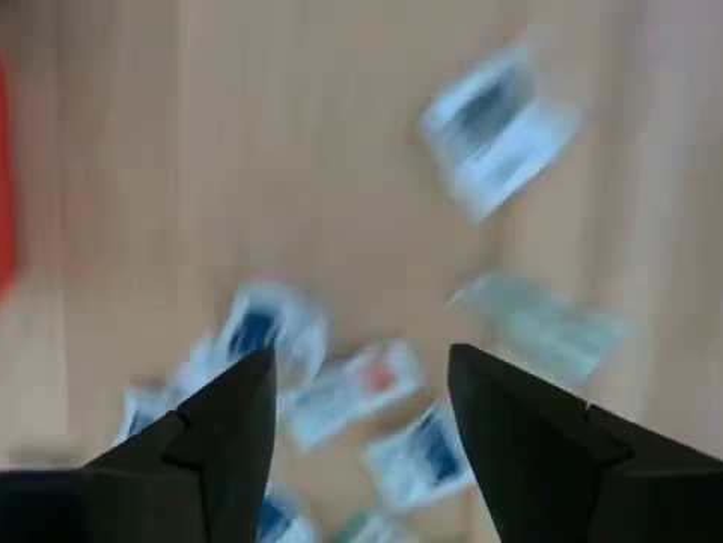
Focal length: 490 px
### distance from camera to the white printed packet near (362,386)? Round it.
Estimated at 22 cm.

